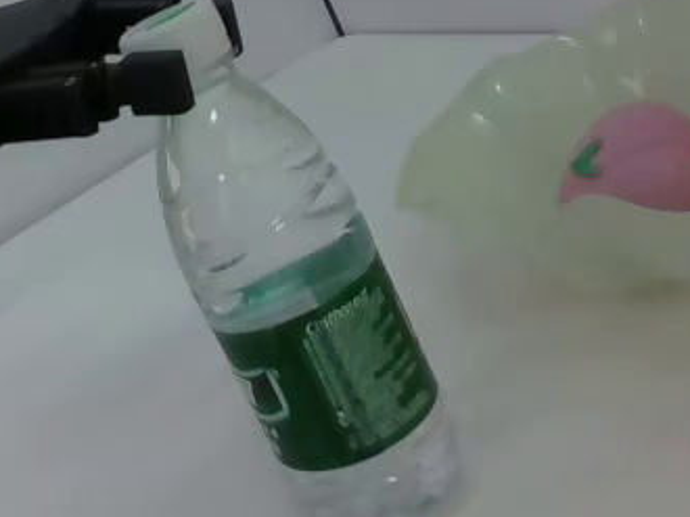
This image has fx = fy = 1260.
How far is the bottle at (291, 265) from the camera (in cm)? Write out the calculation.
Actual span ≈ 5.9 cm
Edges: (202, 308), (368, 229)
Span in pixels = √((368 − 202)² + (308 − 229)²) = 184 px
Distance from the camera = focal length × actual span / span in pixels = 1260 × 5.9 / 184 = 40.4 cm
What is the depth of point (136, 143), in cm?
95.3
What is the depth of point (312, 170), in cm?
39.6
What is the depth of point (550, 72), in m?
0.593
